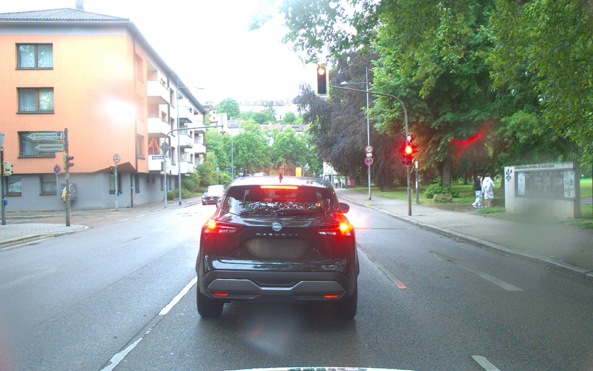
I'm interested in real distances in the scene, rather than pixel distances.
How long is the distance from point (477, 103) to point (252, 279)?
120 feet

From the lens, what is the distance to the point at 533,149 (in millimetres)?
32737

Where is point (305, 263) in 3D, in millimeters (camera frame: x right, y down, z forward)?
(47, 786, 5100)

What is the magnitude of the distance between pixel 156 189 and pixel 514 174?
103 ft

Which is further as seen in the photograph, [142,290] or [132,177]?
[132,177]

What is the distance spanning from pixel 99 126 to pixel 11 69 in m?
6.64

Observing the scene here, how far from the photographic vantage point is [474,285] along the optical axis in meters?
7.74

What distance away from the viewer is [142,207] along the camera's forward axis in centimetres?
3557

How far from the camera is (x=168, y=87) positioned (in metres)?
47.5

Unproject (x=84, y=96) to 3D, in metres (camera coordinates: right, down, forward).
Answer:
(-14.39, -5.44, 33.15)

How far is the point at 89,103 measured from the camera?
33.2 m

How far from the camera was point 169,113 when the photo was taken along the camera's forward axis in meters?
47.4

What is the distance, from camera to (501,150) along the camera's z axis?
32.1 metres

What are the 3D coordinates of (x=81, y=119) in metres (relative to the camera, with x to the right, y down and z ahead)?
(-14.63, -3.97, 33.13)

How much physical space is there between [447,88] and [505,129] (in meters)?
4.41

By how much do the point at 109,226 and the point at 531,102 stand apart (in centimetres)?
2415

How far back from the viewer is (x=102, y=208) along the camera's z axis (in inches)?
1320

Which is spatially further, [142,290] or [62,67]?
[62,67]

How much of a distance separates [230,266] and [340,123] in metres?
45.0

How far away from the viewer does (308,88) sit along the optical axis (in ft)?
206

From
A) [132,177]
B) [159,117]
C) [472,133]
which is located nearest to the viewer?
[472,133]

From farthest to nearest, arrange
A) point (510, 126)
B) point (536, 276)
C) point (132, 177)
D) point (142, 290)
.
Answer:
point (132, 177) → point (510, 126) → point (536, 276) → point (142, 290)
